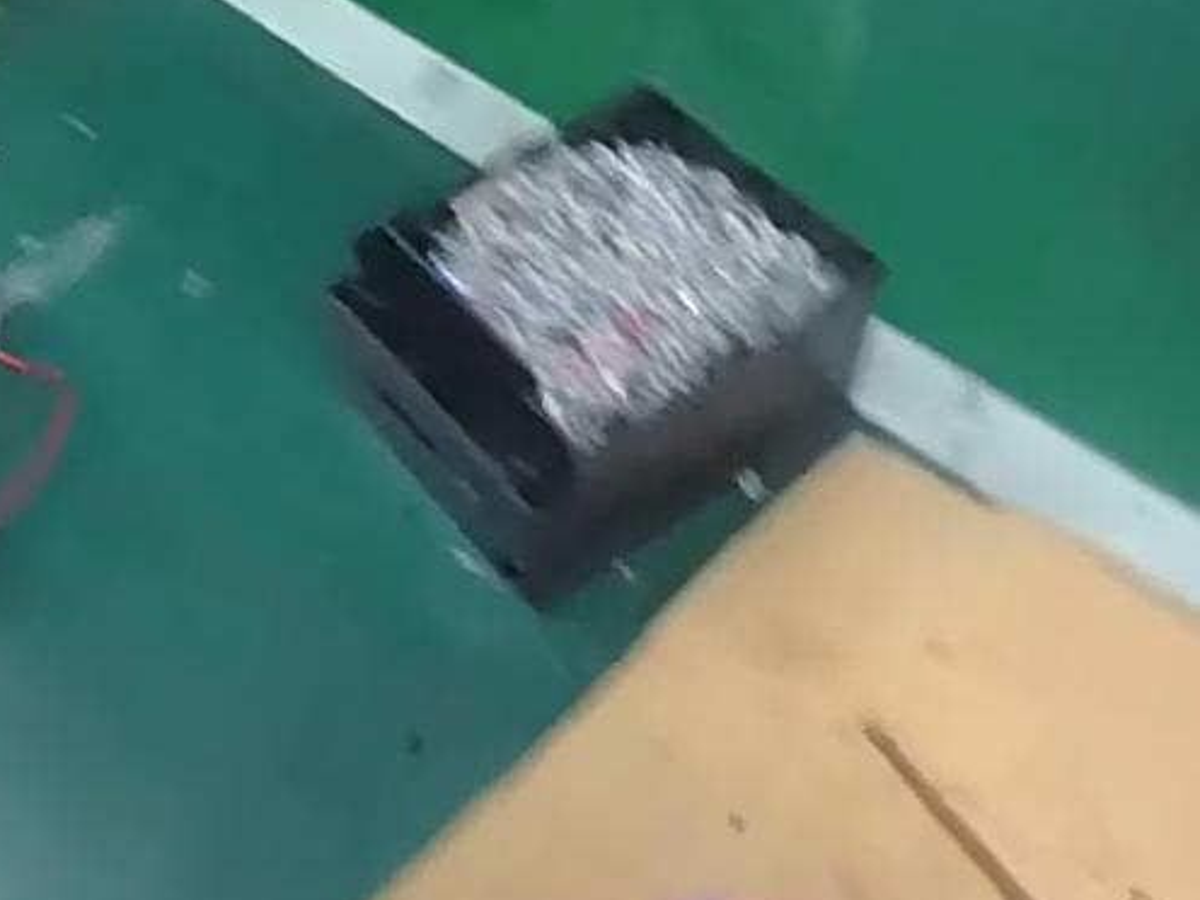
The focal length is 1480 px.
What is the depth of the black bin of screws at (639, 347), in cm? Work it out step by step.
Edges: (406, 471), (843, 231)
Actual size ≈ 16.7 cm
Apparent size = √((843 − 406)² + (471 − 231)²) = 499 px
Distance from the camera = focal length × actual size ÷ apparent size = 1480 × 16.7 ÷ 499 = 49.5 cm
